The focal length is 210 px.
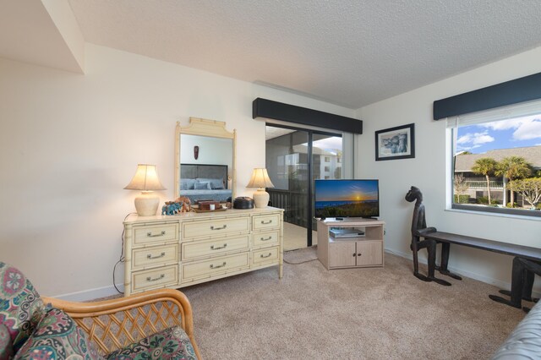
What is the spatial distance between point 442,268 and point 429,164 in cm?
134

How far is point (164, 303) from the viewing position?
3.72ft

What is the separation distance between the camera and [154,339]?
100 cm

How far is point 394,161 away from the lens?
333cm

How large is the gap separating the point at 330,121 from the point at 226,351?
321cm

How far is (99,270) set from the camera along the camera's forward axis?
2068mm

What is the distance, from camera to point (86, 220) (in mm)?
2023

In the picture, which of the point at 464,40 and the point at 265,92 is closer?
the point at 464,40

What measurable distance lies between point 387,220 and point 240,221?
2.51 meters

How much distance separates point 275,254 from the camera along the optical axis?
246 centimetres

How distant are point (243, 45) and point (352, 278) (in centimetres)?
280

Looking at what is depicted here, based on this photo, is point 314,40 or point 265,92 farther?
point 265,92

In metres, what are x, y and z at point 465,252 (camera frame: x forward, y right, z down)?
(2.57, 2.37, 0.88)

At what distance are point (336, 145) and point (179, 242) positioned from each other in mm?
3056

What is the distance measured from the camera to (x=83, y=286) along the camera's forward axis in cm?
201

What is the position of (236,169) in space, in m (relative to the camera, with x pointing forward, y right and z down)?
(2.76, -0.45, -0.14)

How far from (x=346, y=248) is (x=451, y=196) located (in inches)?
61.7

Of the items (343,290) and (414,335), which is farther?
(343,290)

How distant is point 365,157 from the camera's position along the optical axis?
378cm

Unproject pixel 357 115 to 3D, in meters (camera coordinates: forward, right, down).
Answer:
(3.93, 1.61, -1.20)

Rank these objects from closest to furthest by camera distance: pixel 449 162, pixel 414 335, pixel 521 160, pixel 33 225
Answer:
pixel 414 335, pixel 33 225, pixel 521 160, pixel 449 162

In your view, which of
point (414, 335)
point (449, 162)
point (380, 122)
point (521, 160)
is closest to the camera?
point (414, 335)

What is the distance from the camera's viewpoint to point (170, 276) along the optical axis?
189cm
